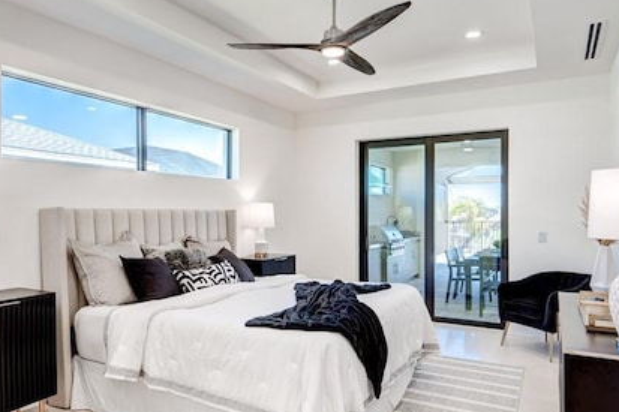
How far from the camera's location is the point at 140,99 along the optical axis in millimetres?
4255

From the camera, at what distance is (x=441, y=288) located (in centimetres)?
605

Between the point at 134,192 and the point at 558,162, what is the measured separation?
173 inches

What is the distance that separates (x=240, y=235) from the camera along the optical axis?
5516mm

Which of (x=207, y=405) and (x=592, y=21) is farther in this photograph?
(x=592, y=21)

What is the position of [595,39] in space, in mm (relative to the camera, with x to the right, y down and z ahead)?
(2323, -1350, 4152)

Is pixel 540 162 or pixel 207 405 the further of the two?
pixel 540 162

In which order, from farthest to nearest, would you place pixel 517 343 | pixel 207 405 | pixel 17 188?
pixel 517 343 → pixel 17 188 → pixel 207 405

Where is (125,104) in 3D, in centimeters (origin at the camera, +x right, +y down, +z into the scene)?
(-168, -92, 423)

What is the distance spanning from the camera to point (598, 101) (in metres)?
5.20

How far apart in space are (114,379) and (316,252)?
158 inches

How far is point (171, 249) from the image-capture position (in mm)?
3976

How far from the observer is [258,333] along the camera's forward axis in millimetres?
2497

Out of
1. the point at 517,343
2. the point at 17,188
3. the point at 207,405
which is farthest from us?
the point at 517,343

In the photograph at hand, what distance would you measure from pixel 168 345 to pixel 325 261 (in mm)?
4043

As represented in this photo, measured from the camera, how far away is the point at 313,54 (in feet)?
16.4

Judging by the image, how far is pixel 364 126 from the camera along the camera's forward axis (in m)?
6.38

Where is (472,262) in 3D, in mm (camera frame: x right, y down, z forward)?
(1955, 699, 5890)

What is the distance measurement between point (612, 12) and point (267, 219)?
352 centimetres

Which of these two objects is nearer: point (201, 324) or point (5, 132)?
point (201, 324)

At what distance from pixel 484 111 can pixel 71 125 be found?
4.42m

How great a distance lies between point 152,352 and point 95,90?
90.1 inches

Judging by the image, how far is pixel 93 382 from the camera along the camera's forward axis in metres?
3.08
